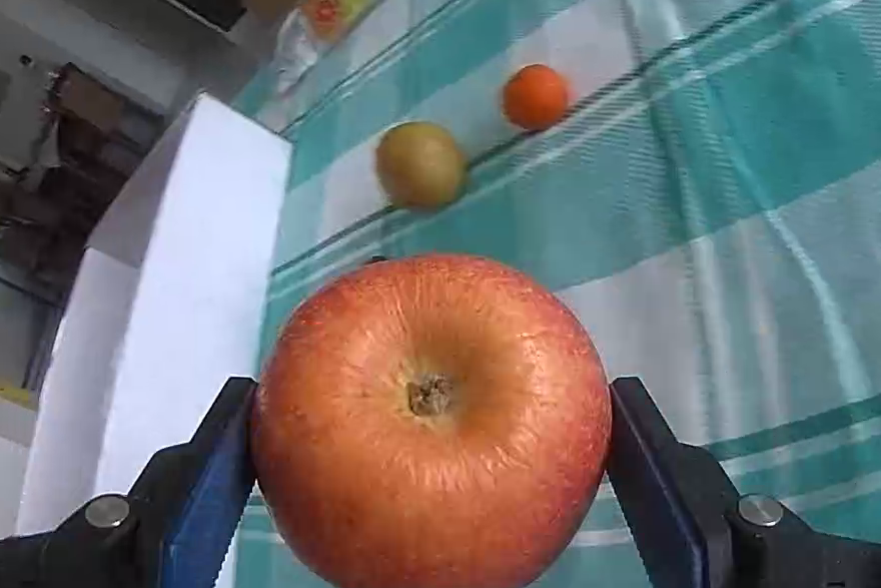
Comparing the orange at pixel (534, 97) and the red apple, the physically smaller object is the orange.
Vertical direction in the photo, the red apple to the orange at pixel (534, 97): up.
the on-screen vertical direction for getting the red apple to the yellow-green fruit at pixel (417, 156) is up
Pushing the red apple to the orange at pixel (534, 97) moves it, in depth from the camera, farther
the depth move for the red apple to reach the yellow-green fruit at pixel (417, 156), relative to the camera, is farther
